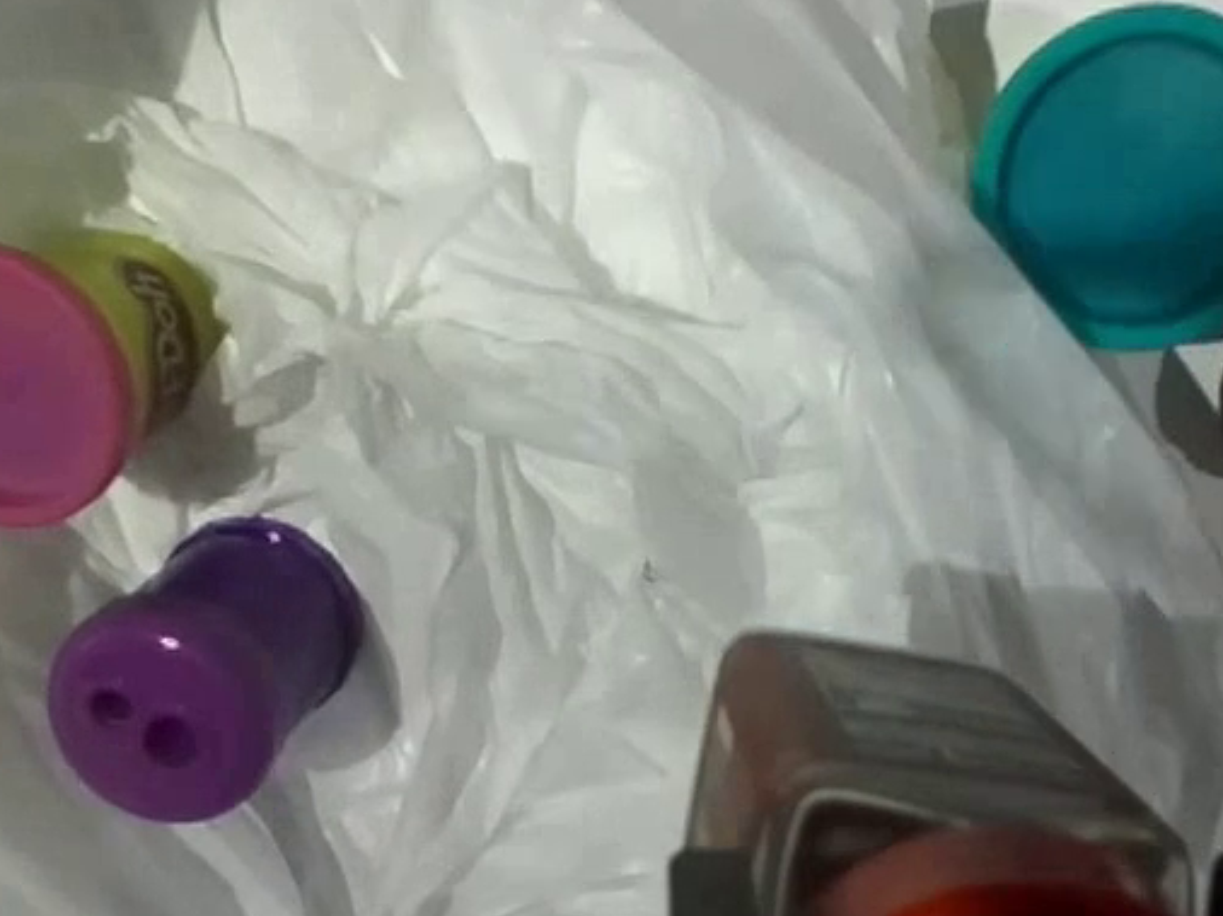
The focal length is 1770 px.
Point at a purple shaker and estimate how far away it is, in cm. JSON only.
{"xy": [204, 665], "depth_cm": 32.6}
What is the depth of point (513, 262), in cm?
33.7
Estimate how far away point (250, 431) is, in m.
0.360
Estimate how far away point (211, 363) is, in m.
0.354
